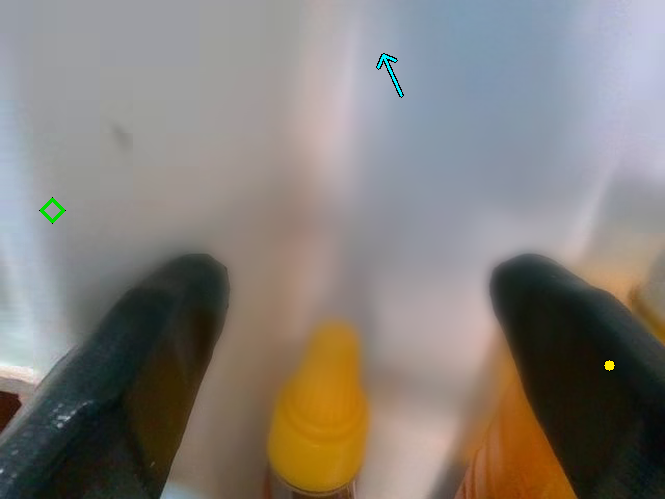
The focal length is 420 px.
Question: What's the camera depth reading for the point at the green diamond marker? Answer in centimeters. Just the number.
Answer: 7.1

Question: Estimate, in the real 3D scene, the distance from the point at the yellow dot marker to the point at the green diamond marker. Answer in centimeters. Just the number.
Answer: 9.0

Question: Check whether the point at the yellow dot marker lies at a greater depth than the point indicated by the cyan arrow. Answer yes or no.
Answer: No

